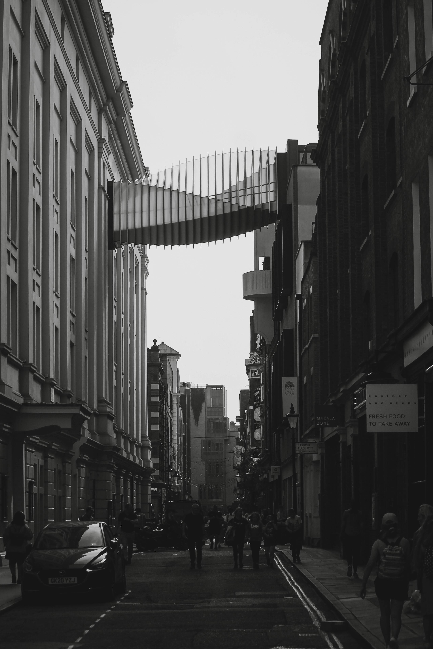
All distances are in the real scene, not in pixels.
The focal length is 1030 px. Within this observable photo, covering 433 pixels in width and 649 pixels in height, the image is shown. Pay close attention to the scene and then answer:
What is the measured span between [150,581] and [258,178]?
33681 mm

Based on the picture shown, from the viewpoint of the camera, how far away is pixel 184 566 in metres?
30.7

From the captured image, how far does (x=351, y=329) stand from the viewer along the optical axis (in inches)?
1132

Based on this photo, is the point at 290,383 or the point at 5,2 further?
the point at 290,383

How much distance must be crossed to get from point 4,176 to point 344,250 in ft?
35.3

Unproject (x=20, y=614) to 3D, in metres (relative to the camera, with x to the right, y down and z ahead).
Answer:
(-3.23, 4.77, 16.95)

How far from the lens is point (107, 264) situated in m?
60.0

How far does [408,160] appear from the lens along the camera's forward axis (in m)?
20.6

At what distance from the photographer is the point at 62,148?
45.7m

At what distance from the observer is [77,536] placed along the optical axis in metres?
19.6

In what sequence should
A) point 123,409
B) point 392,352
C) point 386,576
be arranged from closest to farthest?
point 386,576
point 392,352
point 123,409

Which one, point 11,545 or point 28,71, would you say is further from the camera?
point 28,71

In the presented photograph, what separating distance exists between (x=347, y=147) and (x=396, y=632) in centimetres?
2141

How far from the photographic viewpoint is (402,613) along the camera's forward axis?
13.7 m

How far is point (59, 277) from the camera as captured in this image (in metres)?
44.9

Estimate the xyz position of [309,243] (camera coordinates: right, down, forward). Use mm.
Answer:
(4337, -3800, 48008)

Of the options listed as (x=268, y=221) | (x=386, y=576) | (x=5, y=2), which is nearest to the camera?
(x=386, y=576)

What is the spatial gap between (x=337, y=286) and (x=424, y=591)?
77.1ft

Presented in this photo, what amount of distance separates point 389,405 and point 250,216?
38466 millimetres

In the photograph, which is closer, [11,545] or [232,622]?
[232,622]

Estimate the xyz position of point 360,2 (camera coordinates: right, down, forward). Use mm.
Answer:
(3738, -8389, 26627)

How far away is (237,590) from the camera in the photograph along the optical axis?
69.2 feet

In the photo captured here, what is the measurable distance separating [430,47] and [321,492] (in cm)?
2295
